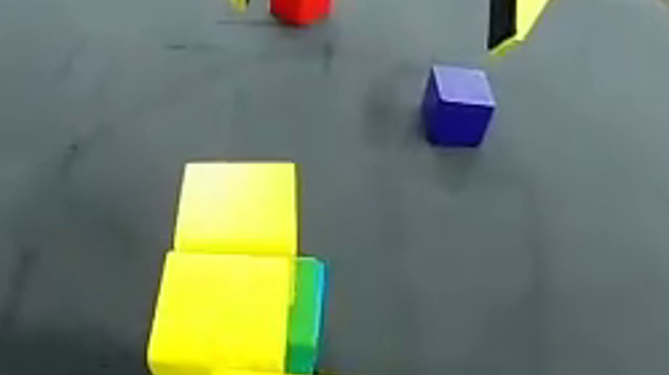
Query: A gripper starting at the camera moves straight at a fixed speed. Which of the small green cube located at (311,274) or the end blue cube located at (458,103) takes more time to reach?
Result: the end blue cube
Query: Sweeping your eyes across this photo in one direction, from which side, right or left, should you start so that the end blue cube located at (458,103) is seen before the yellow plastic cube located at (234,207)?
Result: right
Query: If the robot clears objects from right to left in the image, which does it pick first, the end blue cube located at (458,103) or the small green cube located at (311,274)?
Result: the end blue cube
Query: Taking the top-left corner as the origin, which would have the minimum y pixel coordinate, the small green cube located at (311,274) or the yellow plastic cube located at (234,207)?
Result: the yellow plastic cube
